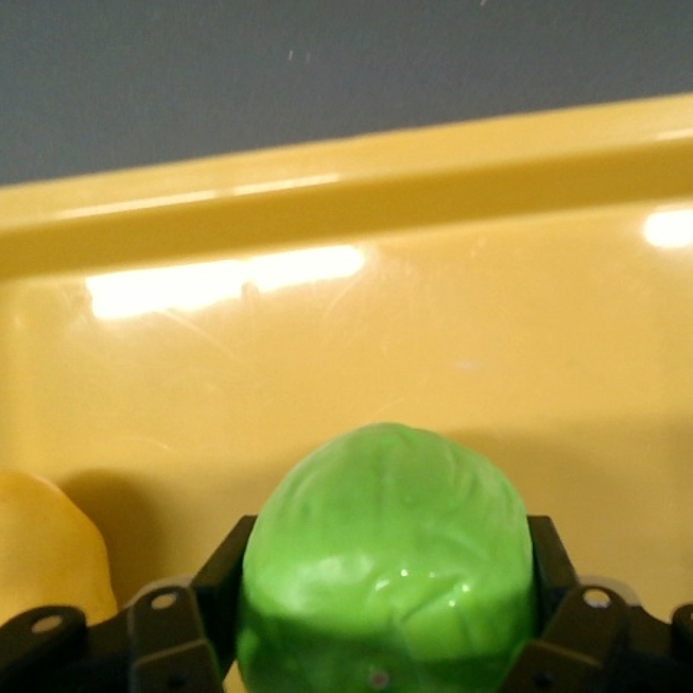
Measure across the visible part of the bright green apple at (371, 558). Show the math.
Real size: about 6.4 cm
Opposite edges: (243, 558), (533, 558)
Apparent size = 533 - 243 = 290 px
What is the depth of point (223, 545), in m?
0.14
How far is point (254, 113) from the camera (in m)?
0.20
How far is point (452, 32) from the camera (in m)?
0.20
